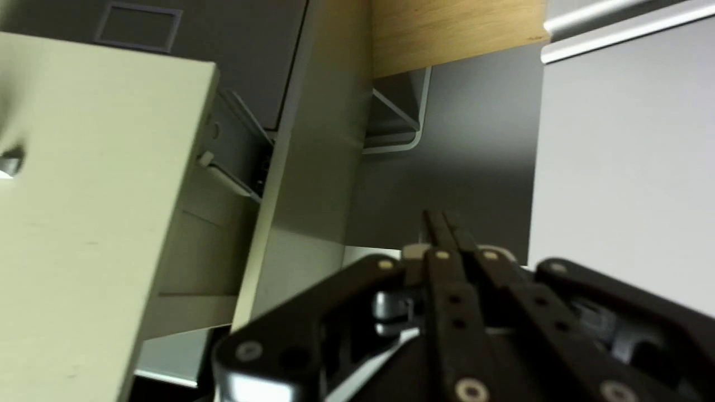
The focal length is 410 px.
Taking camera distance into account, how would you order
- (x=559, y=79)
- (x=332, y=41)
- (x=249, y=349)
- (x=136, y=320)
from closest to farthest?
(x=249, y=349) < (x=136, y=320) < (x=559, y=79) < (x=332, y=41)

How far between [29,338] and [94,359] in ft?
0.132

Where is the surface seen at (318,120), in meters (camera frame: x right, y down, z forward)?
(-0.054, -0.103, 0.516)

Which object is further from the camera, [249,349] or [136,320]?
[136,320]

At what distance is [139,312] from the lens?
0.748 feet

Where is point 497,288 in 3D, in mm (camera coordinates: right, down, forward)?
(36, 23, 109)

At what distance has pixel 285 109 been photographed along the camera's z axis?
41.2 cm

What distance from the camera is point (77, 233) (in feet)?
0.791

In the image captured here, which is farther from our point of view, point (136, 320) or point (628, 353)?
point (136, 320)

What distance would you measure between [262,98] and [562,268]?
14.08 inches

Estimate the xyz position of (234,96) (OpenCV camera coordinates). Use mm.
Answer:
(-91, -76, 296)

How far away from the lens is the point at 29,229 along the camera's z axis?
0.797 ft

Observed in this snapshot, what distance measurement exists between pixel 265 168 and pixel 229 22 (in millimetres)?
172

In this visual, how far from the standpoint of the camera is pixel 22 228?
0.243m

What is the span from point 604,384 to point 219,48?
1.482 feet

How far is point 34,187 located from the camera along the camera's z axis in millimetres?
249

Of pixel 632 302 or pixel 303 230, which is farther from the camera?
pixel 303 230

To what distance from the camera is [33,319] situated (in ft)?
0.754

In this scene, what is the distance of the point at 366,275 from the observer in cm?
11.4

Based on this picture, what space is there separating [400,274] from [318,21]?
0.392 m

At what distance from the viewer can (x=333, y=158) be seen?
67.1 cm

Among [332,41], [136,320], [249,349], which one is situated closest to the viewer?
[249,349]

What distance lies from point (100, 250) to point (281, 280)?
21.9cm
